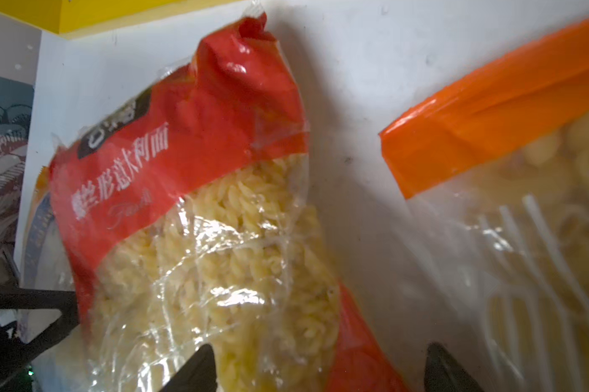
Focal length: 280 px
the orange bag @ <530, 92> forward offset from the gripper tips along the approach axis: 1.8 cm
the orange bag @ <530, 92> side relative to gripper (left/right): right
